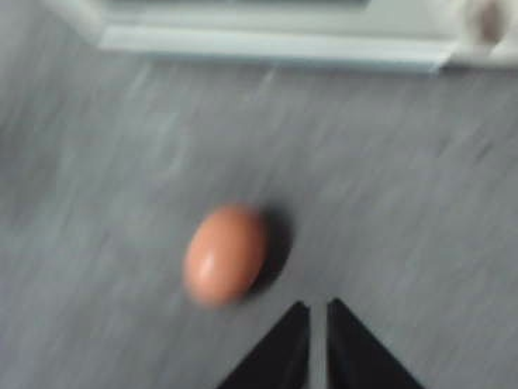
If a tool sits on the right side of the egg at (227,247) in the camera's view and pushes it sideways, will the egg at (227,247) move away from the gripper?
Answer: yes
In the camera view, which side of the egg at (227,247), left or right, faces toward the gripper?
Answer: right
